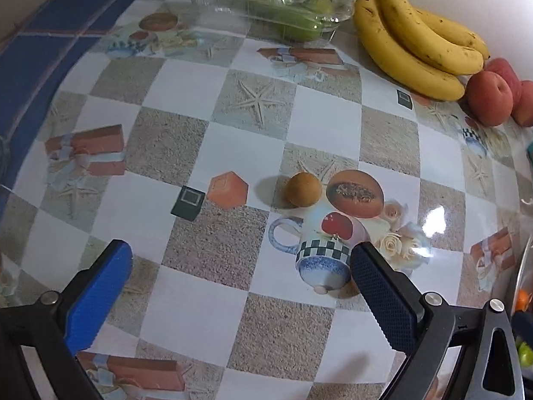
Depth estimate for the small brown fruit, please.
(A) 180 millimeters
(B) 98 millimeters
Answer:
A
Looking at the picture, what's the actual width of the small brown fruit (mm)? Roughly is fine.
Answer:
27 millimeters
